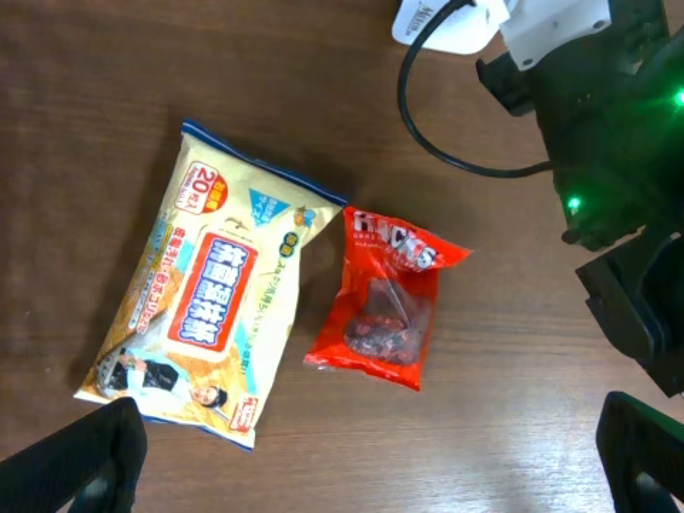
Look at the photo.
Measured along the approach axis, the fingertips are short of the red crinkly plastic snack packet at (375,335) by 227 mm.
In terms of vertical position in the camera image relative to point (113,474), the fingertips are further up.
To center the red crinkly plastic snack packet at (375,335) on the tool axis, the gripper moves 1 mm right and 141 mm down.
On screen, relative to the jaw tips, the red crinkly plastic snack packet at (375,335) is higher.
